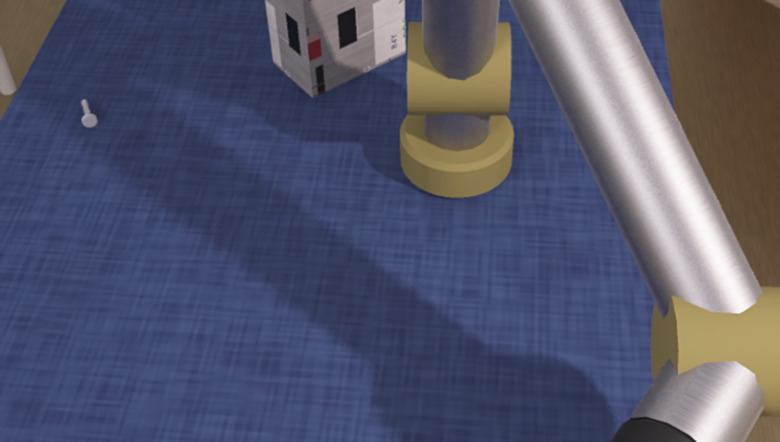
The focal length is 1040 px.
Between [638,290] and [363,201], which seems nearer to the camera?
[638,290]

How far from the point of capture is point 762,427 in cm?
142.7

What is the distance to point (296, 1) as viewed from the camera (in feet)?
2.706

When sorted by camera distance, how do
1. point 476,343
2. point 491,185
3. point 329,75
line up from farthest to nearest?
point 329,75
point 491,185
point 476,343

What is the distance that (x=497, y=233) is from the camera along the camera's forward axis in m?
0.772

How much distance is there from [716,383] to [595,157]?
0.126m

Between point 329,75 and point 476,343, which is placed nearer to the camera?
point 476,343

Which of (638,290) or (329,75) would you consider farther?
(329,75)

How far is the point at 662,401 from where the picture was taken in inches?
19.65

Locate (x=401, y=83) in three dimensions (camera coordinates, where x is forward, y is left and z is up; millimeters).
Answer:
(898, -10, 118)

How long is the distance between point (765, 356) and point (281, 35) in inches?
20.29

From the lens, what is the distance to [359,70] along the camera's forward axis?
2.958 ft

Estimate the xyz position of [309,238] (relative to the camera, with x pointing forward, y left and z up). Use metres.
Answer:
(0.774, 0.060, -0.013)

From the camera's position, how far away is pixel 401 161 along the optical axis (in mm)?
816

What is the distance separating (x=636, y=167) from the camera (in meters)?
0.519

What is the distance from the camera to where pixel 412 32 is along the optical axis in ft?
2.421

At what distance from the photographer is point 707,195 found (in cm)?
52.3

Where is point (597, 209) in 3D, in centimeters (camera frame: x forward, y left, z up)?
(78.7, -15.7, 0.9)

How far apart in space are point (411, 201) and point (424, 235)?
0.037m

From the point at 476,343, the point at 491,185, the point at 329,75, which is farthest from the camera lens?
the point at 329,75

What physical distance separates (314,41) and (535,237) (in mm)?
245

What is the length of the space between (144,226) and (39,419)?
175 millimetres

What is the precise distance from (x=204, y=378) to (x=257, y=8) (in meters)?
0.421
